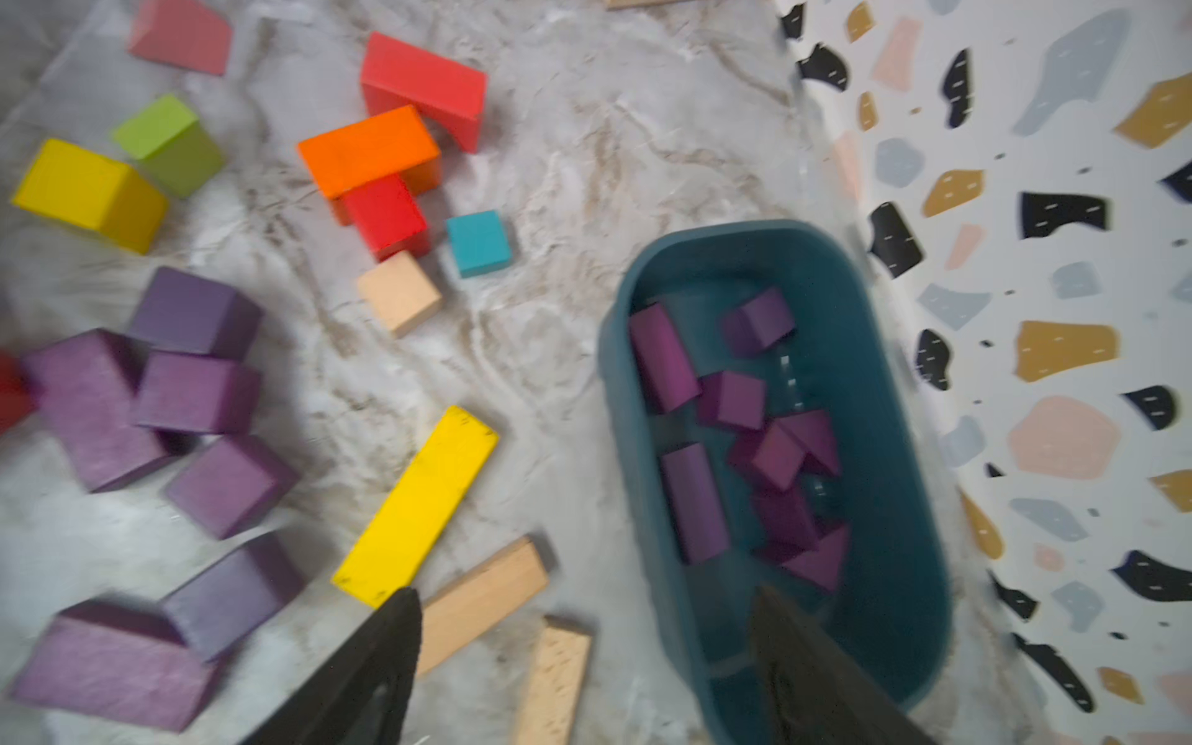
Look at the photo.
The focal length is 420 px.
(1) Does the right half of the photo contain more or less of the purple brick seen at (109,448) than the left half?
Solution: Less
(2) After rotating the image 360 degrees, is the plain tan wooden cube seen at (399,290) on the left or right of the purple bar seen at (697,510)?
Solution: Left
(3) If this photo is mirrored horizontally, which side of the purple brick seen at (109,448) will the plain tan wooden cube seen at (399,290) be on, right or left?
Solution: Left
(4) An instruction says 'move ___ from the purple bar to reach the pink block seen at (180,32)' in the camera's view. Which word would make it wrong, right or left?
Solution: Right
